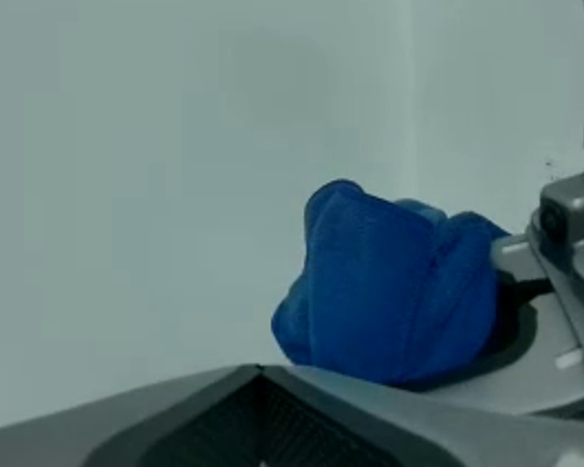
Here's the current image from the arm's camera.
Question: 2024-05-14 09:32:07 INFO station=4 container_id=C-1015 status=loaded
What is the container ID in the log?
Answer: C-1015

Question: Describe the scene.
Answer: A crumpled blue cloth sits against a plain, pale grey-green background. Grey mechanical parts are visible at the right, and a grey and black gripper part fills the bottom edge.

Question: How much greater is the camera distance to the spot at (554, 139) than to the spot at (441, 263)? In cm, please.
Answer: 55.3 cm

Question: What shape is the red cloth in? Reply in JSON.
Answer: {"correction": "the cloth is blue, not red", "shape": "bunched up"}

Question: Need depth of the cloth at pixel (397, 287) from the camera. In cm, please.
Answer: 12.9 cm

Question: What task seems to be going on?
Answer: A robot gripper seems to be handling a bunched-up piece of fabric.

